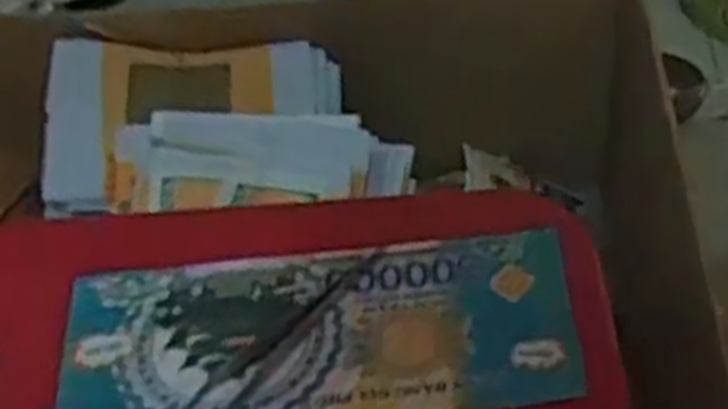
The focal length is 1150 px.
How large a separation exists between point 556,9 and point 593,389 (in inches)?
23.04

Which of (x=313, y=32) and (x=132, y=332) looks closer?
(x=132, y=332)

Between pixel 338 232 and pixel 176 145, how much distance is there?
366 mm

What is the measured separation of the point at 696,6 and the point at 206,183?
66.8cm

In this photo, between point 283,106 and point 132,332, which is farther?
point 283,106

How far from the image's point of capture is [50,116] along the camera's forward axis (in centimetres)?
83.3

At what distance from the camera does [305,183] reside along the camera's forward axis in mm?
688

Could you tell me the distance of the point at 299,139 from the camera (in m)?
0.707

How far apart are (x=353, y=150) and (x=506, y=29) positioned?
0.218m

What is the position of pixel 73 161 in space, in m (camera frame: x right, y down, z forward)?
(-0.192, -0.028, 0.806)

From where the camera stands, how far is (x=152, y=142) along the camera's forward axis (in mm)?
711

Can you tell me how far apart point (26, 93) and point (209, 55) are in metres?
0.140

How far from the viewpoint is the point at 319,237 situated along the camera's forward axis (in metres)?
0.359

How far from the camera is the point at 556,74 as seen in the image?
2.944 feet

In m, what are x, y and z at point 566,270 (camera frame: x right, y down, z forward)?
(0.061, 0.020, 0.342)

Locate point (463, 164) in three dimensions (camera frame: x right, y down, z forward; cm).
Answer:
(8.4, -3.3, 96.7)

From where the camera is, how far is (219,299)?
1.138 ft

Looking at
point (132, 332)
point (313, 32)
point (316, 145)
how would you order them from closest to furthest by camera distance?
point (132, 332) → point (316, 145) → point (313, 32)

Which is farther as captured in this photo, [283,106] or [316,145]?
[283,106]

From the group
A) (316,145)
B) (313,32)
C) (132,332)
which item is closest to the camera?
(132,332)

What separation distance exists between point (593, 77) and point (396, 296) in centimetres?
59.5

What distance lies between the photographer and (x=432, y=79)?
911 millimetres

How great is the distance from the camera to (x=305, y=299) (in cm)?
34.4
